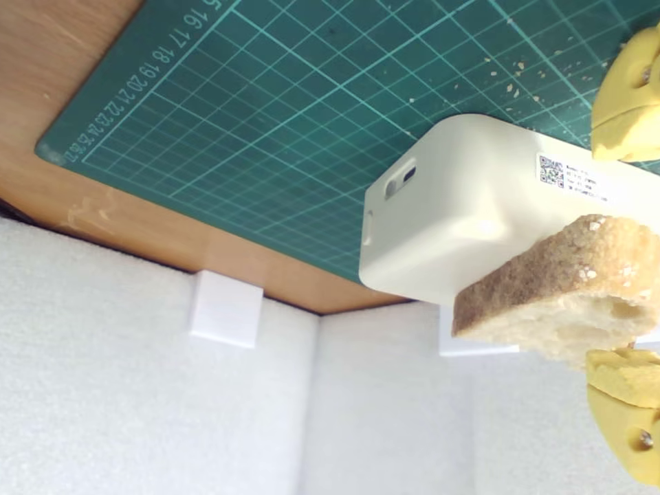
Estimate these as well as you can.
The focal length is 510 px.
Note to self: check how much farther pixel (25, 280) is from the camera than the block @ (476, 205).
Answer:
Approx. 0.187m
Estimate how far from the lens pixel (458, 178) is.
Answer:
Approx. 0.240m
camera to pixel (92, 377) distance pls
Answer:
Approx. 0.441m
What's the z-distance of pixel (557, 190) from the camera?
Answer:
Approx. 0.251m
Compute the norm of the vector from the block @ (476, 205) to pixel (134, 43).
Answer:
Approx. 0.170m
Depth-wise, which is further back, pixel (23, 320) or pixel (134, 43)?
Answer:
Pixel (23, 320)
